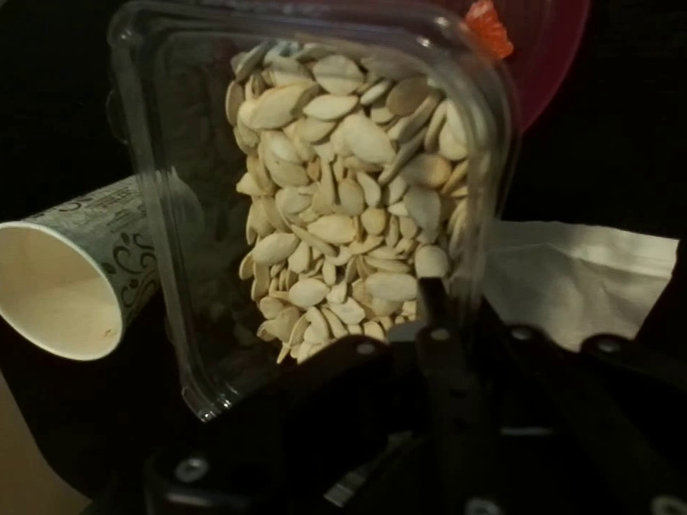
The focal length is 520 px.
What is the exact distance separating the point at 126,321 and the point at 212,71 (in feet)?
0.55

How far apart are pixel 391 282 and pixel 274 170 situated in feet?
0.18

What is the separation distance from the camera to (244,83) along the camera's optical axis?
174 mm

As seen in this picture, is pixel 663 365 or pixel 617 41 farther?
pixel 617 41

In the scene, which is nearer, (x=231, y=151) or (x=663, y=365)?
(x=663, y=365)

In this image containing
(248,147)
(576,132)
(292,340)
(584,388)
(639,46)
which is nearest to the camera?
(584,388)

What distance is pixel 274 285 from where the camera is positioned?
209 millimetres

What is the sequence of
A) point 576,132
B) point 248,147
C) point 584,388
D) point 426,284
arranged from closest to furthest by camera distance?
point 584,388
point 426,284
point 248,147
point 576,132

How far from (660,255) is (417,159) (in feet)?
0.66

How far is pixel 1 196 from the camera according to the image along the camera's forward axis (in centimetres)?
41.5

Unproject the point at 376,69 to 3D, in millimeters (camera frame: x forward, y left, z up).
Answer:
(159, -10, 57)

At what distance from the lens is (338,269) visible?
0.20 metres

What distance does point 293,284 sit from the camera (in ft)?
0.66

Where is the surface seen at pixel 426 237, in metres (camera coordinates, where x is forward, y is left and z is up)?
(0.175, -0.028, 0.007)

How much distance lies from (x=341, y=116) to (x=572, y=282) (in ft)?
0.63

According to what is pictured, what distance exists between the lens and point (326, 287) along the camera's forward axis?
0.20 metres

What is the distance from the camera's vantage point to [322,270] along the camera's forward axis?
0.20 metres

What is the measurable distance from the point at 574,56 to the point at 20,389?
58.4cm

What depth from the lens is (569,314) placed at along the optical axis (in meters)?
0.30

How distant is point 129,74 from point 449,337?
0.13 metres

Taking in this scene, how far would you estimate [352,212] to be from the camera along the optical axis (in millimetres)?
179

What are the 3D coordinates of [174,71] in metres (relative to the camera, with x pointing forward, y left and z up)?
(0.171, 0.055, 0.060)
